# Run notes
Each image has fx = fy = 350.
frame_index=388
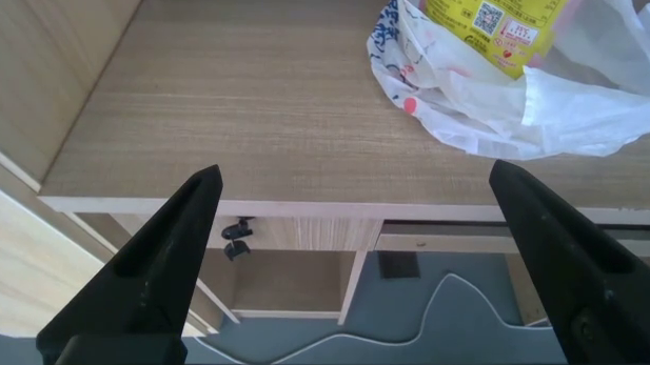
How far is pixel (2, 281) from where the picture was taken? ~43.5 cm
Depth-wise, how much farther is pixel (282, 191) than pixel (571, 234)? ~19.8 cm
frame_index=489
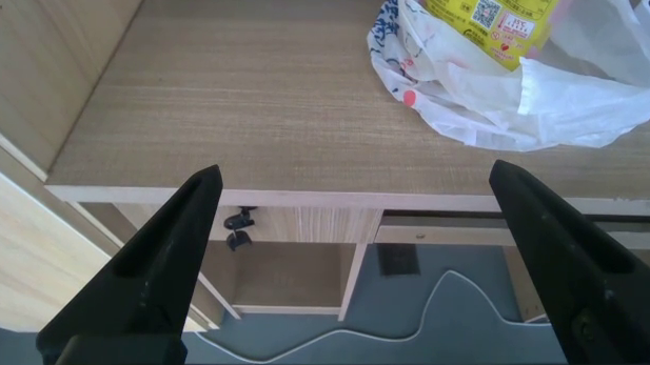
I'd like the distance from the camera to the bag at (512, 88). ~24.3 cm
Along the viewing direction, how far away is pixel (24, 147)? ~27.4 cm
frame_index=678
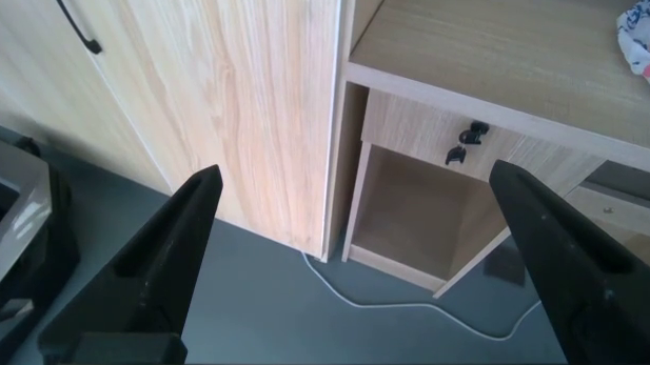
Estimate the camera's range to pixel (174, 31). ~42.2 cm
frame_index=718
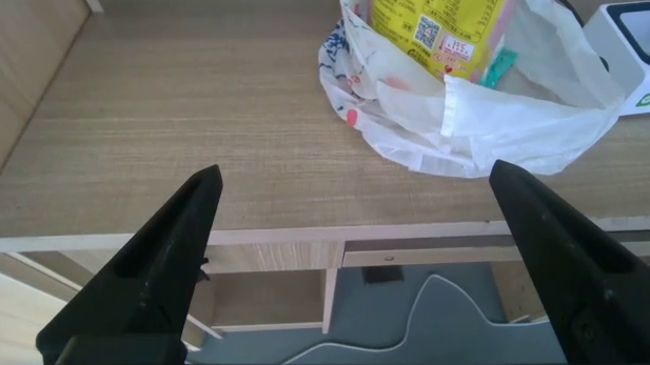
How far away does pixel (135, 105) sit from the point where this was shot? ~34.9 cm
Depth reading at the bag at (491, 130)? ~22.6 cm
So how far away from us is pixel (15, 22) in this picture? ~32.0 cm
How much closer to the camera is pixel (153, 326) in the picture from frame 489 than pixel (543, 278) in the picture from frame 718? 2.1 cm
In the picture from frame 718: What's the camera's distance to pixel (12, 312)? ~42.0 cm
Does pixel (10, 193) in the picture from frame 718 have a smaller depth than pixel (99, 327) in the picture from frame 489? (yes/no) No
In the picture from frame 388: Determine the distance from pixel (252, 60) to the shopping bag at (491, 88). ~25.5 cm
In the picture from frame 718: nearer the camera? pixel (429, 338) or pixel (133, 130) Pixel (133, 130)
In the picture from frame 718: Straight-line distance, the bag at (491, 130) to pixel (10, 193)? ~38.8 cm
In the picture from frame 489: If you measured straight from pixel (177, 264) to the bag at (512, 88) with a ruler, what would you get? ~24.7 cm
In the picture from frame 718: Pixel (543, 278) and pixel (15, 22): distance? ~45.5 cm
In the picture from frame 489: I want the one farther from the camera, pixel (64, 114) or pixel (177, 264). Pixel (64, 114)
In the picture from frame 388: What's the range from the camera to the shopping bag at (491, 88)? ~24.8 cm
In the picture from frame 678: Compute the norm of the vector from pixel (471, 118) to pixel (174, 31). ~36.9 cm
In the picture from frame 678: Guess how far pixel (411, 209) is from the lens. ~90.8 cm
